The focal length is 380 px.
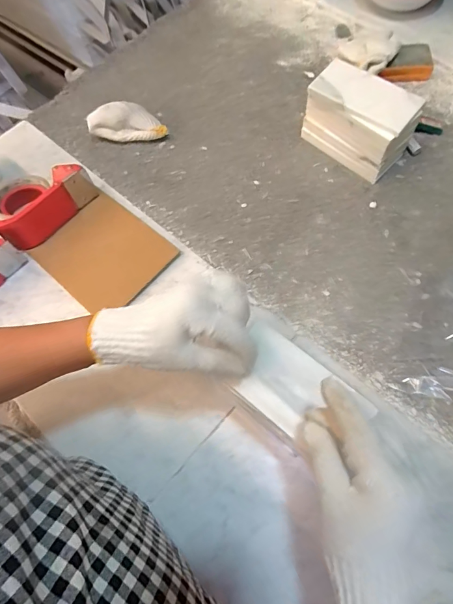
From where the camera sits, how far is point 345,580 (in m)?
0.256

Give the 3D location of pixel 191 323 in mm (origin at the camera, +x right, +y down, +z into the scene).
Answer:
(-30, 18, 318)

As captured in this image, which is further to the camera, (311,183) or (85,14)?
(85,14)

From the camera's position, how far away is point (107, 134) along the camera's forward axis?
64.5 centimetres

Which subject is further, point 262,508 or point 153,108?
point 153,108

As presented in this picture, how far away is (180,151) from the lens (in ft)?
2.117

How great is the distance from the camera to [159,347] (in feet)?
1.053

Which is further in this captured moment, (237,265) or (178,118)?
(178,118)

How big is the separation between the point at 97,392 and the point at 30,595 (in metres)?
0.324

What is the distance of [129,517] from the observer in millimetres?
252

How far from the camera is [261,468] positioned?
1.436ft

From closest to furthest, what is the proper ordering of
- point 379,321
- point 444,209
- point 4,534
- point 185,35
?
point 4,534 → point 379,321 → point 444,209 → point 185,35

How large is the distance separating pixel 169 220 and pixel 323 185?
0.828ft

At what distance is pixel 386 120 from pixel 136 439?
542 mm

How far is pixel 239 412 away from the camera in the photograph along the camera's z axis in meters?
0.464

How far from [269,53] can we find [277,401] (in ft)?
2.242

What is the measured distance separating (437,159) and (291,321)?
0.377 m

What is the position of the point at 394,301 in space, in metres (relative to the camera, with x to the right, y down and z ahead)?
(0.231, -0.001, 0.526)

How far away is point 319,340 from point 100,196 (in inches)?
15.72

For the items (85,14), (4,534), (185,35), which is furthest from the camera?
(85,14)

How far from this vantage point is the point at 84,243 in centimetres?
58.4

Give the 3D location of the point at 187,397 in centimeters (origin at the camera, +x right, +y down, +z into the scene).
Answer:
(-4.9, 11.9, 47.7)

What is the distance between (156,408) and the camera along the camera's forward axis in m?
0.472
